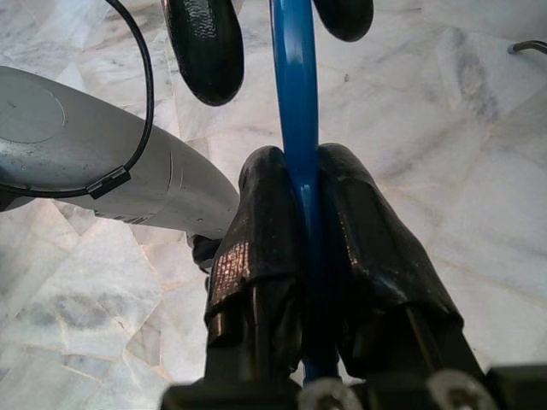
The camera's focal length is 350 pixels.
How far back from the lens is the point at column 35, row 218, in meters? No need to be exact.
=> 1.08 m.
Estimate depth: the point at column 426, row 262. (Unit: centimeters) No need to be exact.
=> 7 cm.
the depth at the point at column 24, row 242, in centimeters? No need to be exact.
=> 104 cm.
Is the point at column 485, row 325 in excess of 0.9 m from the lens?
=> No.
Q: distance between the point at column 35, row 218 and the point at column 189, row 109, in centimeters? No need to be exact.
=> 59 cm.
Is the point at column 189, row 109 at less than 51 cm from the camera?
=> No.
